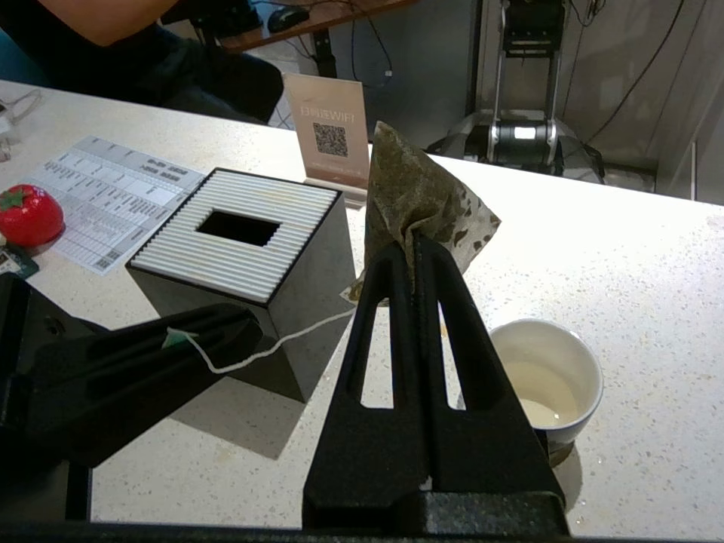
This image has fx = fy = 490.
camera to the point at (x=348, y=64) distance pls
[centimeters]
About 166.6 centimeters from the camera.
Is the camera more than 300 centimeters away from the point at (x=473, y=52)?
no
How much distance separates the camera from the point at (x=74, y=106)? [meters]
0.895 meters.
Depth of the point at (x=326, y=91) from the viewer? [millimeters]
553 millimeters.
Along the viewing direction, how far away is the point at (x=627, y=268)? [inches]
It's roughly 20.3 inches from the lens.
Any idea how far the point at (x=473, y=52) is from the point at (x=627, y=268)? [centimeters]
~125.1 centimeters
